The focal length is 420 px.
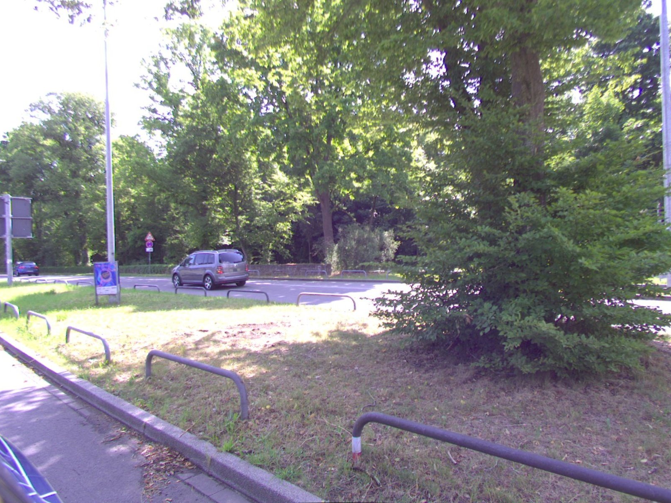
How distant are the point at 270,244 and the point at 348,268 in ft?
26.3

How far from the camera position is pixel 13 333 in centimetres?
814

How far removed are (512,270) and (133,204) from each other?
5171 cm

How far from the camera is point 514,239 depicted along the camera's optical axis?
473 centimetres

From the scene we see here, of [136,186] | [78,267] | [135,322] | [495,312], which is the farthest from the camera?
[78,267]

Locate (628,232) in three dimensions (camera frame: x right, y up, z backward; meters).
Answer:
(2.76, 0.17, -3.87)

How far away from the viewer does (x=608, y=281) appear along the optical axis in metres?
3.93

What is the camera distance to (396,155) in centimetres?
532

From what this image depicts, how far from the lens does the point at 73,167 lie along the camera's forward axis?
161ft

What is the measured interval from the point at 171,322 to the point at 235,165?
22.7 m

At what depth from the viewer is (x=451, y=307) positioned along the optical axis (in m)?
4.71

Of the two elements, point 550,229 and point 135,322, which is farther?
point 135,322

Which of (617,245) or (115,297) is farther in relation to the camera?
(115,297)

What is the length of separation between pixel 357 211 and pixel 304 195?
529 inches

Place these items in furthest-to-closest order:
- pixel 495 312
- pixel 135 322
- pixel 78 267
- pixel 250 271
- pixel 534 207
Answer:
1. pixel 78 267
2. pixel 250 271
3. pixel 135 322
4. pixel 495 312
5. pixel 534 207

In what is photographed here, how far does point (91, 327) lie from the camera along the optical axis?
835 cm

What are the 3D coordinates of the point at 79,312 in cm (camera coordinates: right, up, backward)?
(-609, -142, -1013)

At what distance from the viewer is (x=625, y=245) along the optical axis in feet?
12.0

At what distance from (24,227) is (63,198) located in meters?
39.1

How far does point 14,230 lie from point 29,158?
39.6 metres

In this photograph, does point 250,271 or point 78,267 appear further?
point 78,267

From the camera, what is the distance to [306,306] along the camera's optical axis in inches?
437

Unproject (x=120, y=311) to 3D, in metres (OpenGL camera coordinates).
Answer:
(-5.13, -1.39, -10.15)
